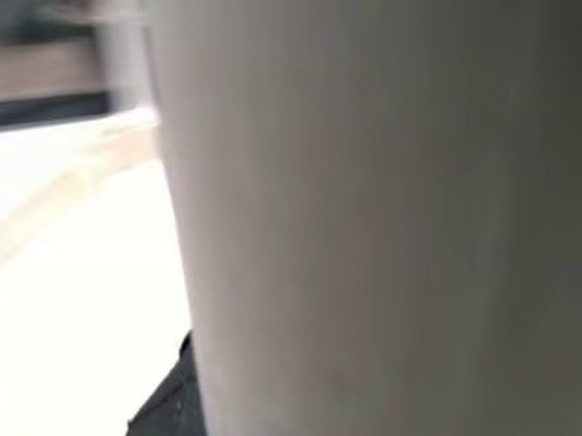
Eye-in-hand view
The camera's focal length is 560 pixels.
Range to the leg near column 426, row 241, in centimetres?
Roughly 4.2 centimetres.
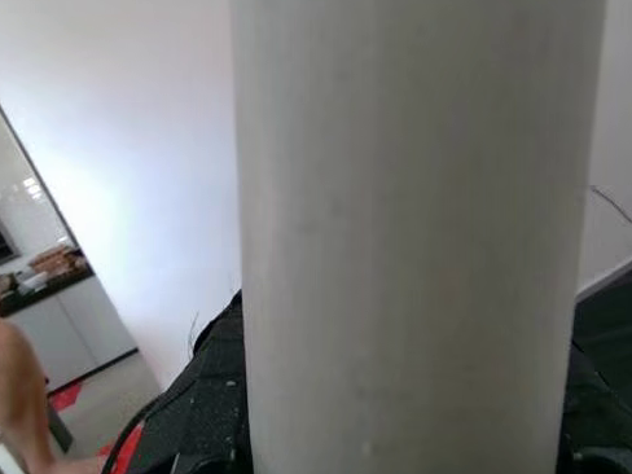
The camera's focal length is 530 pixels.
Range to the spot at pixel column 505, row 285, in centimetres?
Roughly 5.4 centimetres.
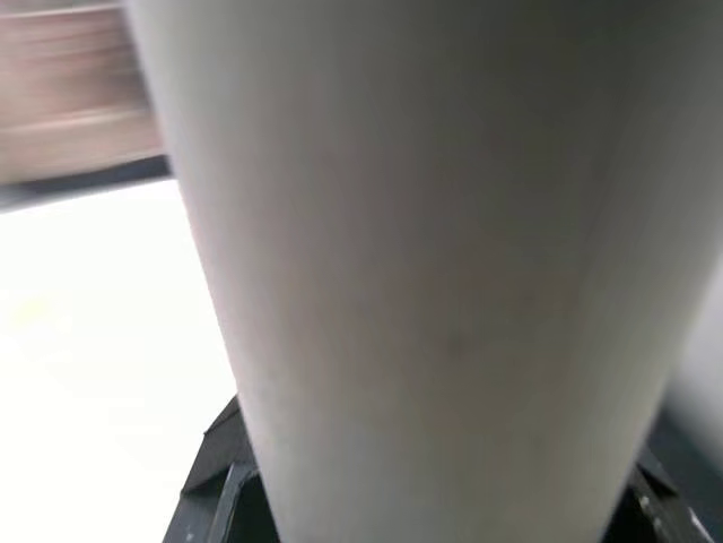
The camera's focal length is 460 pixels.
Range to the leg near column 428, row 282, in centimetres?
Roughly 4.3 centimetres.
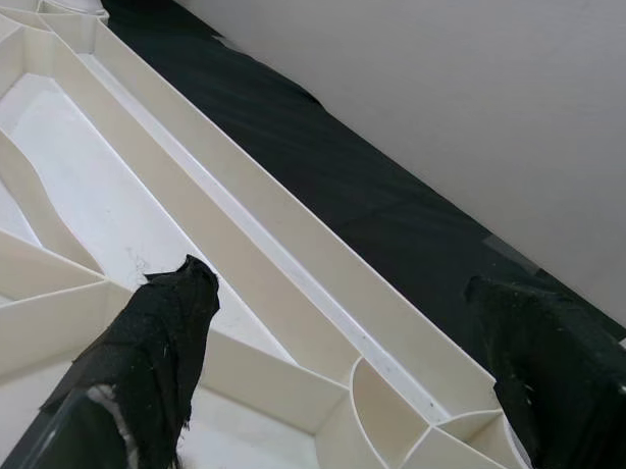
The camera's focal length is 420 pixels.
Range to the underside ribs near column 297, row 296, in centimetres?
Roughly 21.7 centimetres.
